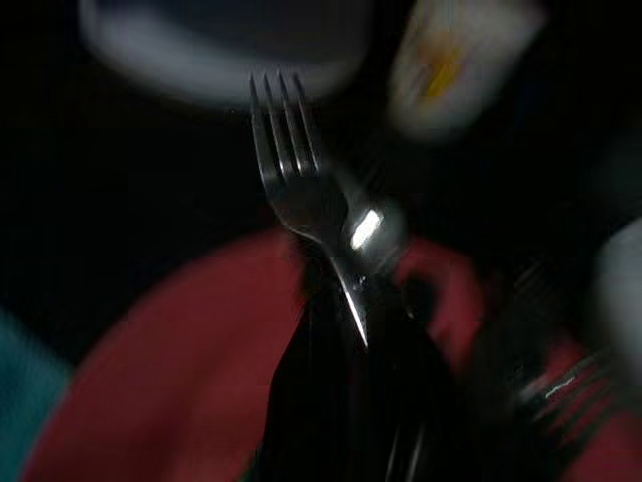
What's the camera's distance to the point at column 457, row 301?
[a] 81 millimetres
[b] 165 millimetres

[b] 165 millimetres

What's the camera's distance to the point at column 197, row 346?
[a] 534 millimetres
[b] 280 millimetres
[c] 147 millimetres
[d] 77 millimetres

[c] 147 millimetres

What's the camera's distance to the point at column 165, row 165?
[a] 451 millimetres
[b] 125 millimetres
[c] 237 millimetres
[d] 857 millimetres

[c] 237 millimetres

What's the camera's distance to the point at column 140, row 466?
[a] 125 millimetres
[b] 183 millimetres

[a] 125 millimetres

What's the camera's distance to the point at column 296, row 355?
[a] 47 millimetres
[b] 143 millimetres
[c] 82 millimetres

[c] 82 millimetres

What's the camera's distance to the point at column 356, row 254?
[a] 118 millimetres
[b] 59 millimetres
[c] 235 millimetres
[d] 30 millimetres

[a] 118 millimetres

